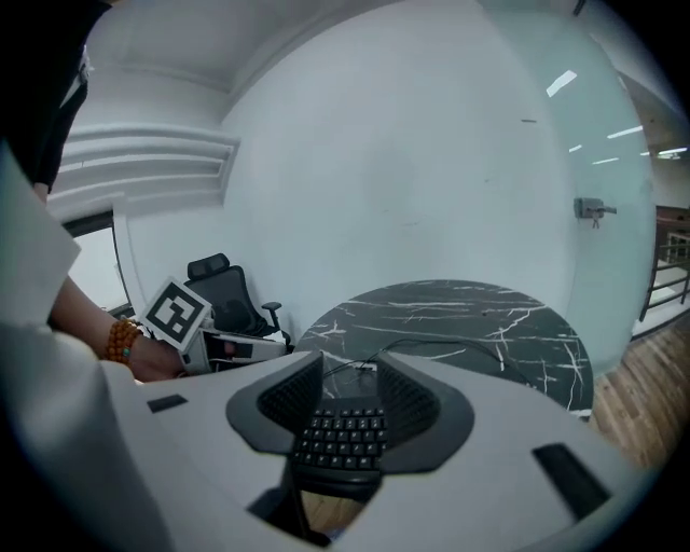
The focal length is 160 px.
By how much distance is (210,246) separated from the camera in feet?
4.489

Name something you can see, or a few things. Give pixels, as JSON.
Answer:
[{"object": "keys", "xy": [343, 438]}]

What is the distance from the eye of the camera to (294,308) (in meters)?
1.273

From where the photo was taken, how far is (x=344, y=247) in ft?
3.016

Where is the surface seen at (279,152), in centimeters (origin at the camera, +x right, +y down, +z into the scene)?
(-47.8, -84.6, 92.4)

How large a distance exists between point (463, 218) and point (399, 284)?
431mm

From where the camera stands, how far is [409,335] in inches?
16.48

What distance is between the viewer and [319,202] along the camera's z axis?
90.7 centimetres

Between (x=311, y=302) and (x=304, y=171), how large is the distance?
883 mm

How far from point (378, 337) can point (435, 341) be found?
5.95 inches

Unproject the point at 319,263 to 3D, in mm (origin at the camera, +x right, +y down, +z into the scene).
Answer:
(-186, -70, 1029)

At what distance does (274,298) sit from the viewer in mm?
1370

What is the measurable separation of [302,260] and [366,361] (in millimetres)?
867

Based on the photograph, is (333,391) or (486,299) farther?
(486,299)

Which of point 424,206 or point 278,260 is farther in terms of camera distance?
point 278,260

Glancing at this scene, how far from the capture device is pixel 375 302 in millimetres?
665

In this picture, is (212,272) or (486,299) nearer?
(486,299)

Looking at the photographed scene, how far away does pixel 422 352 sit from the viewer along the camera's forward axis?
0.349 meters
